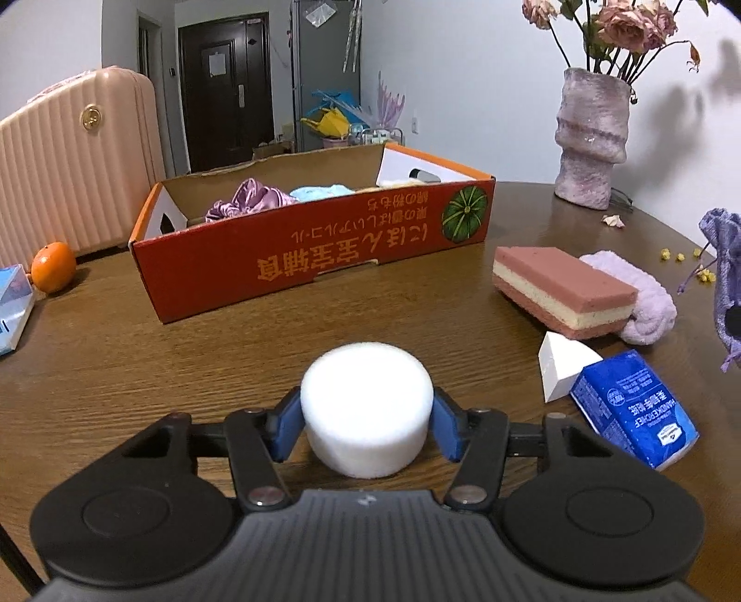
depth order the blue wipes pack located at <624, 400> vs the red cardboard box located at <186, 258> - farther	red cardboard box
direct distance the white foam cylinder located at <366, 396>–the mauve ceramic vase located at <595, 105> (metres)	0.564
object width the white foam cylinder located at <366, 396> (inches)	1.9
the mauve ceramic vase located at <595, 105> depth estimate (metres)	0.386
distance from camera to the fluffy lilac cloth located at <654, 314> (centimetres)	18.5
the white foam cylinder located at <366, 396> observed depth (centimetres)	12.9
